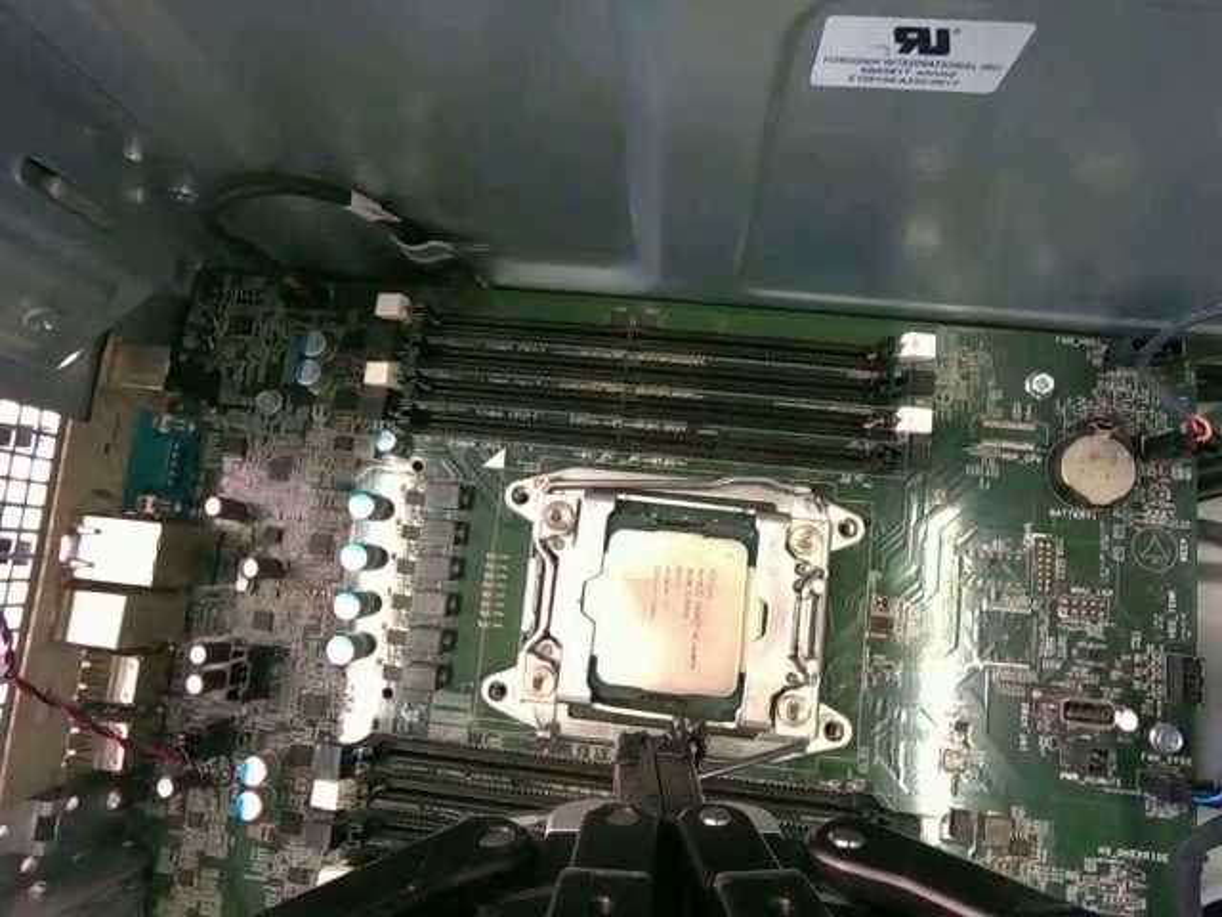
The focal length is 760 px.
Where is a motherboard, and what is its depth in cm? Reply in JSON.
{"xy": [527, 526], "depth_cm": 22.5}
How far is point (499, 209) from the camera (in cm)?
19.3
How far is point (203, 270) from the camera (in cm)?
24.3
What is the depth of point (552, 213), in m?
0.19
